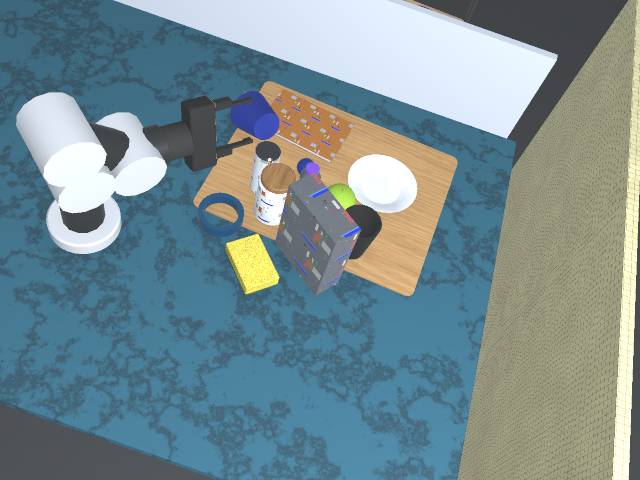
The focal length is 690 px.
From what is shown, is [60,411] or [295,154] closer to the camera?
[60,411]

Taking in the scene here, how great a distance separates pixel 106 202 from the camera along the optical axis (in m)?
1.417

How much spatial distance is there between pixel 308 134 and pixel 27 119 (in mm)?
675

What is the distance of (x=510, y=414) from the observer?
1236 mm

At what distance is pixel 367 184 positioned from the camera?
1600 mm

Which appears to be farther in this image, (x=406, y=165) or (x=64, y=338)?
(x=406, y=165)

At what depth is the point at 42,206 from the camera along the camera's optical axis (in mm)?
1425

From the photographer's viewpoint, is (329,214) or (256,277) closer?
(329,214)

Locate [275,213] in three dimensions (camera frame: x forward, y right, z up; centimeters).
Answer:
(145.3, -9.3, 5.6)

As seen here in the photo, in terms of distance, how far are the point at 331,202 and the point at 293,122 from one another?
0.420m

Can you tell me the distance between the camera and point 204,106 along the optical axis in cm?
134.2

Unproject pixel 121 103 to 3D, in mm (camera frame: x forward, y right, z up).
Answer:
(1600, -459, 316)

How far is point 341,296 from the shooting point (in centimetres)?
144.3

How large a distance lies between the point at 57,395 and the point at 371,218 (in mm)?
696

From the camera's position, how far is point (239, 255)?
1.411m

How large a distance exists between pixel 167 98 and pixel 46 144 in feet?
1.806

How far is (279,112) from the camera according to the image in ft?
5.437

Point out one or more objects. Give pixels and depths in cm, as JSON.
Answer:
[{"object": "jar", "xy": [272, 192], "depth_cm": 139.5}]
